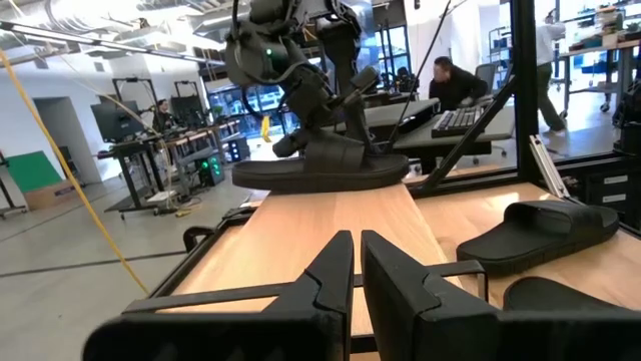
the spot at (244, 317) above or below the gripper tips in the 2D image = below
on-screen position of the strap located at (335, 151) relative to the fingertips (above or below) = above
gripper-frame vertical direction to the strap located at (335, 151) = down
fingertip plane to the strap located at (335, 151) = 0.341 meters
